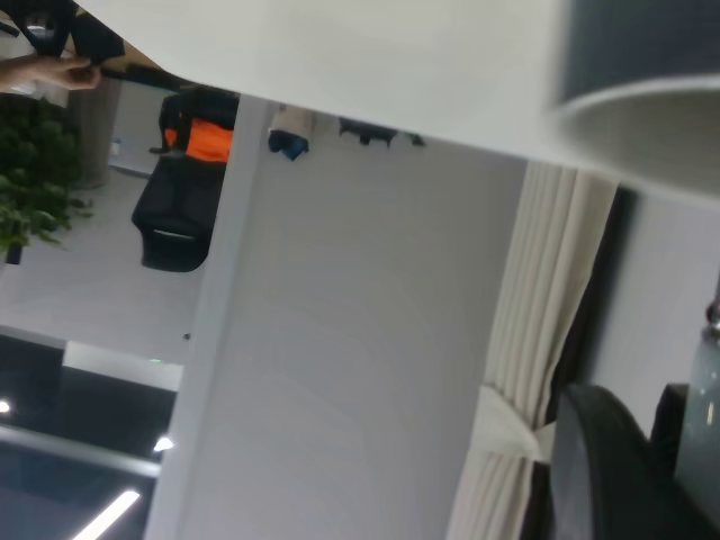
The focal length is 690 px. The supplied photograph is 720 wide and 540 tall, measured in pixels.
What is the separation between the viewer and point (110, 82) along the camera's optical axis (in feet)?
14.628

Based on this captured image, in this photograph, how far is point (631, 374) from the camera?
996 mm

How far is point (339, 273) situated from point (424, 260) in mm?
191

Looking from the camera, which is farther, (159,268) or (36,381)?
(36,381)

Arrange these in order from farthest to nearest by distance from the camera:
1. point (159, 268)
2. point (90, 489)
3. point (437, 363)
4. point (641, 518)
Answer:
point (90, 489)
point (159, 268)
point (437, 363)
point (641, 518)

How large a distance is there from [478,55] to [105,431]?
453.3 cm

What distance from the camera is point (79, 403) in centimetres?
446.5

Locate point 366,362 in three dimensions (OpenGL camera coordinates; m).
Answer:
(-0.003, -0.186, -1.507)

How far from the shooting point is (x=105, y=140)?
4.473 metres

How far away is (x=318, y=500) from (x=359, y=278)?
0.496m

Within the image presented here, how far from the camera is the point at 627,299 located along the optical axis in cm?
108.4

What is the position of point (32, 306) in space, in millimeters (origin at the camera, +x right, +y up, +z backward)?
(-2194, -186, -4555)

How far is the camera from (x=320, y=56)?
0.458 metres

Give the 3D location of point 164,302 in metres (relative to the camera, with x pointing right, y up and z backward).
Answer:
(-1.279, -0.151, -4.367)

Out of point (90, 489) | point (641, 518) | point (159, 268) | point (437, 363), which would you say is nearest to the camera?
point (641, 518)

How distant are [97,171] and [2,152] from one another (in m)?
0.586

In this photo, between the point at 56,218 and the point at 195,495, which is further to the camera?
the point at 56,218

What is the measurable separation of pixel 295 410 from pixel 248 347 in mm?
176

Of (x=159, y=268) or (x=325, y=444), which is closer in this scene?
(x=325, y=444)

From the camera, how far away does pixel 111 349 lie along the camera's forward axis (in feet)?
14.563

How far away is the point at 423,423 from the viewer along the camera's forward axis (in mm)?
1488

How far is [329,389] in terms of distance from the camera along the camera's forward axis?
1.519 meters

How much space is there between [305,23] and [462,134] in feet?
0.807
